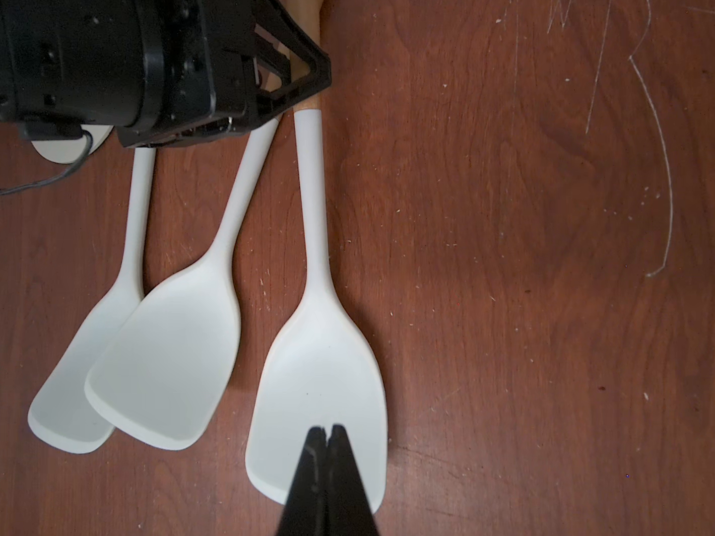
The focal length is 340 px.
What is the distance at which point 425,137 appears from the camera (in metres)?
0.221

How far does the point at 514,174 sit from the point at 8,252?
0.462m

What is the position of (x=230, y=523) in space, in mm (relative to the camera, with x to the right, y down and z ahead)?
(-93, 172, 244)

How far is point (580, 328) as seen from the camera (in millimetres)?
199

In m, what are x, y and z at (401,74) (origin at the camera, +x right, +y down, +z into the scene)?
(0.028, -0.121, 0.226)

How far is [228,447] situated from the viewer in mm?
247

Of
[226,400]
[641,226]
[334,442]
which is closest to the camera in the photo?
[334,442]

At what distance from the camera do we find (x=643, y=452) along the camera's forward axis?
193 millimetres

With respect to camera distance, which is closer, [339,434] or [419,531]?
[339,434]

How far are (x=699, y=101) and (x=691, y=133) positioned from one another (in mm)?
16

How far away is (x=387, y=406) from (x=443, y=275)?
0.085m

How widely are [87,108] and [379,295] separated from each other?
6.75 inches

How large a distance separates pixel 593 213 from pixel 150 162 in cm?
31.4

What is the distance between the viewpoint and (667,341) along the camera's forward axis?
0.191 meters

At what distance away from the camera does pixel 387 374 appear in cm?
22.2

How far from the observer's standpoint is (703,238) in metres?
0.189

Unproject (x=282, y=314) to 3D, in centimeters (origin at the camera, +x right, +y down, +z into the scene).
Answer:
(-5.4, 3.0, 23.9)

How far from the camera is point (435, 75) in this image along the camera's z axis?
8.69 inches

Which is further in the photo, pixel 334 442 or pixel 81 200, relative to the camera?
pixel 81 200

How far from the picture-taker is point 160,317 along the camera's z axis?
0.236 metres

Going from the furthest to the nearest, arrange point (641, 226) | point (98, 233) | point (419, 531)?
point (98, 233) > point (419, 531) > point (641, 226)

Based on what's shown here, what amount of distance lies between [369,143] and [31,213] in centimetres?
34.1

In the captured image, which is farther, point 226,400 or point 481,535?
point 226,400
